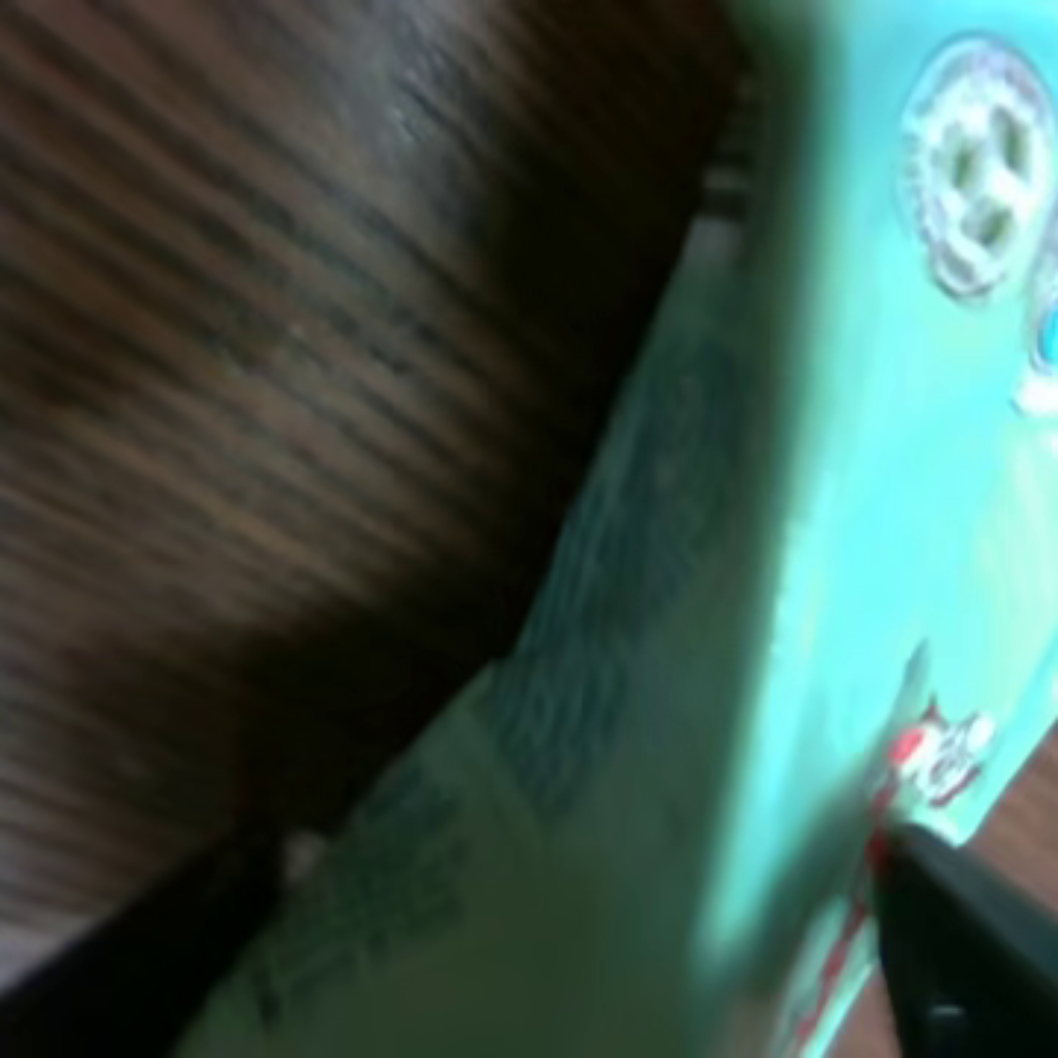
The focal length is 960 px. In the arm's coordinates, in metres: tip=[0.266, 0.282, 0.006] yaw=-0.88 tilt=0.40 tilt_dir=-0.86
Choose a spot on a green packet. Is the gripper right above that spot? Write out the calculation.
Green packet: pixel (1041, 195)
Spot straight below the gripper: (571, 875)
Error right in the picture ≈ 0.046 m
Error up in the picture ≈ 0.063 m
Picture right, in the arm's axes = (cos(yaw), sin(yaw)) = (cos(-0.88), sin(-0.88)) = (0.637, -0.771)
Picture up, in the arm's axes = (-sin(yaw), cos(yaw)) = (0.771, 0.637)
Move = error right · picture right + error up · picture up = 0.046 · (0.637, -0.771) + 0.063 · (0.771, 0.637) = (0.078, 0.005) m
New position = tip + move = (0.266, 0.282) + (0.078, 0.005) = (0.344, 0.287) m
Distance to move = √(0.078² + 0.005²) = 0.078 m
Lined up (within 0.02 m)? 0.078 ≥ 0.02, so no
